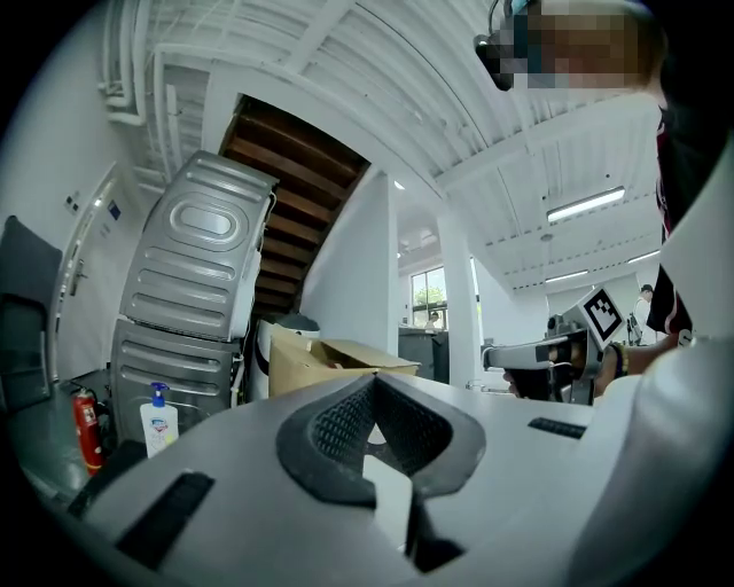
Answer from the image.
How far away from the viewer does the point at (232, 276) sit in centimeters? Digits only.
Answer: 60
How far away from the viewer does the point at (423, 139) sit in centimeters? Digits only.
Answer: 126
How far away from the viewer does the point at (504, 225) sit in centimeters? Digits only.
Answer: 225
How far away from the viewer does the point at (379, 233) sit in centimeters? Digits only.
Answer: 133
How far away from the viewer does the point at (484, 220) sit in centimeters? Digits only.
Answer: 224
How far away from the viewer does the point at (306, 245) sit in centimeters? Digits only.
Answer: 195
